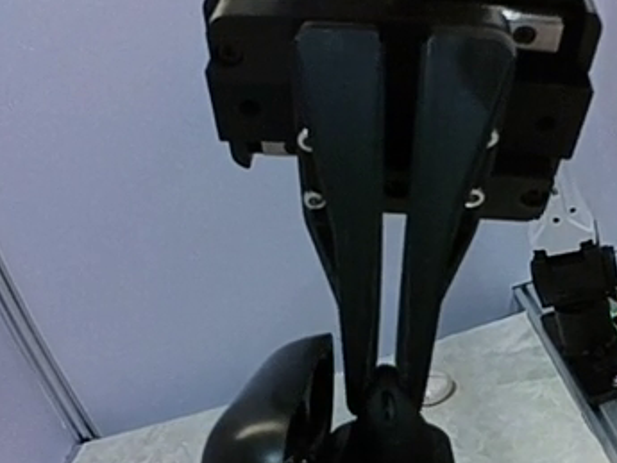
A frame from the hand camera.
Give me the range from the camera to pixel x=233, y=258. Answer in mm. ~848mm
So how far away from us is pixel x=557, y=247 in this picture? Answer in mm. ~557mm
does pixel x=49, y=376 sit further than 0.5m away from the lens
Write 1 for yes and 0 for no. 1
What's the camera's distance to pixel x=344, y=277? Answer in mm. ~114mm
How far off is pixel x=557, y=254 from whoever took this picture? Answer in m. ~0.557m
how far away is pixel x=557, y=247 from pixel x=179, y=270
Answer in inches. ~20.7in
